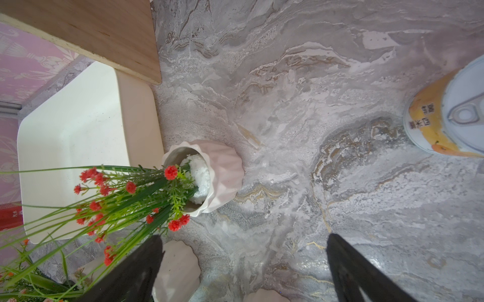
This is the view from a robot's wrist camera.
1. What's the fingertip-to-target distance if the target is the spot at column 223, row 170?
around 117 mm
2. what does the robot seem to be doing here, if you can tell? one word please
unclear
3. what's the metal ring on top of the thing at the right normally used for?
pulling the lid open
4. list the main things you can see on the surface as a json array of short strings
["white bin", "wooden object", "pot", "artificial-looking plant with red flowers", "can with a pull tab"]
